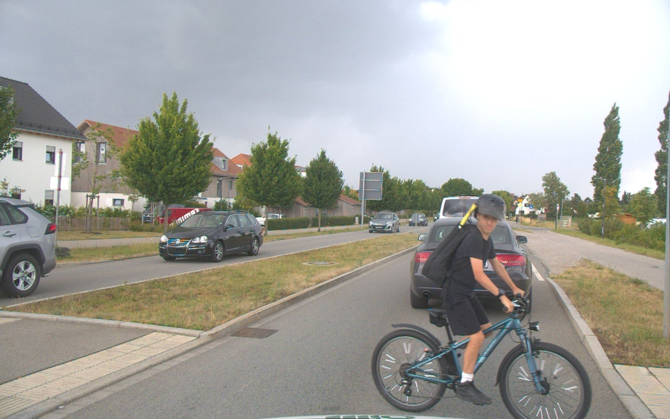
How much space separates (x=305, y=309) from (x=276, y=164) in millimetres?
30449

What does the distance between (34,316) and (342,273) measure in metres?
6.68

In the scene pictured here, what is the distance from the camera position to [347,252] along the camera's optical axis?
1832 centimetres

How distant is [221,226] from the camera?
669 inches

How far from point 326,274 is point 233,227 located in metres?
5.75

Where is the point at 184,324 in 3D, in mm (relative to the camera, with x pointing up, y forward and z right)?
(-1395, 6984, -1936)

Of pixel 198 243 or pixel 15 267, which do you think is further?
pixel 198 243

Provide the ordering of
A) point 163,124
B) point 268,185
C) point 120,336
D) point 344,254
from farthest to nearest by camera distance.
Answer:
point 268,185 > point 163,124 > point 344,254 > point 120,336

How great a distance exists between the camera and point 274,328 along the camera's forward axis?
7.66m

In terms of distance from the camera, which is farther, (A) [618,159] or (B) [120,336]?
(A) [618,159]

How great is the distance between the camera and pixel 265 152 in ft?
128

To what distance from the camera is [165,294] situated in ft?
31.0

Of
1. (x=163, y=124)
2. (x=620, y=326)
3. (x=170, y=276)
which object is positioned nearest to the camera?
(x=620, y=326)

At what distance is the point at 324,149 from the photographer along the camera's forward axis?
50819 millimetres

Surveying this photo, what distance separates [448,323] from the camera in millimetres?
4014

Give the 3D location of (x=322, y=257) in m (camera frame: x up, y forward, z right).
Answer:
(-1.51, 17.59, -0.56)

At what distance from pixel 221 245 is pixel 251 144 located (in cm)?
2341

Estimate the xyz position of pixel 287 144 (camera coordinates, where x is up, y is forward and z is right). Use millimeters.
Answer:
(4154, 39545, -3698)

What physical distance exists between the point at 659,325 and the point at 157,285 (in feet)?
26.3

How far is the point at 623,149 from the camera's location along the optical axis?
235 feet

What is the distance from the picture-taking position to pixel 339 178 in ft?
165

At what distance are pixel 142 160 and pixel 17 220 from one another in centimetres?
1728

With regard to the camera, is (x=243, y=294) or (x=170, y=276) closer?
(x=243, y=294)
